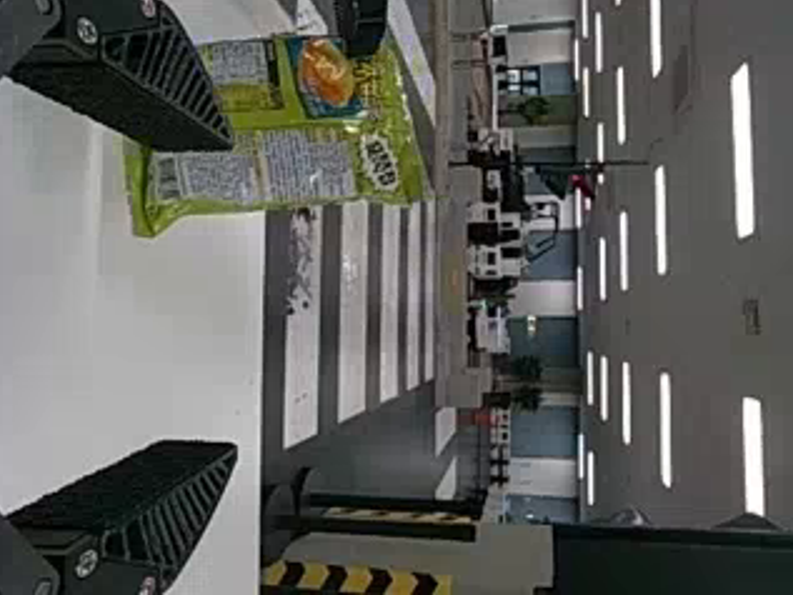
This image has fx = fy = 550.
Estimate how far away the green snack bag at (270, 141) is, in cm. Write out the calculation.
Actual size ≈ 13.3 cm
Edge pixels: (258, 40), (279, 209)
Size in pixels = √((279 - 258)² + (209 - 40)²) = 170 px
Depth = focal length · actual size / size in pixels = 550 · 13.3 / 170 = 43.0 cm
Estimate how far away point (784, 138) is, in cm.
336.6
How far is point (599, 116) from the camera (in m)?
10.756
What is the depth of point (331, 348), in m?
3.123
